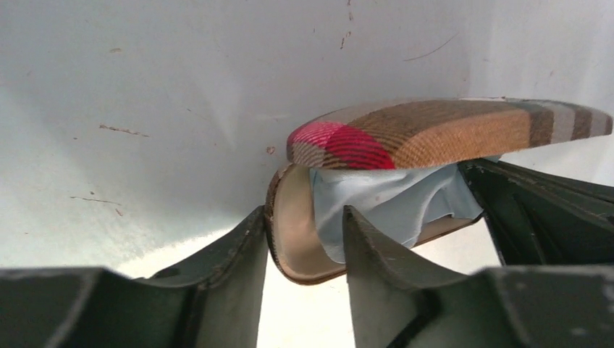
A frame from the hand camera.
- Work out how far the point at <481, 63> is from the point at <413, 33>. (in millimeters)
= 59
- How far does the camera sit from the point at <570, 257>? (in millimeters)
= 151
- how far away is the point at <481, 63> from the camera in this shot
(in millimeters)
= 180
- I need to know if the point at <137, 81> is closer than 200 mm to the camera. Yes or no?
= yes
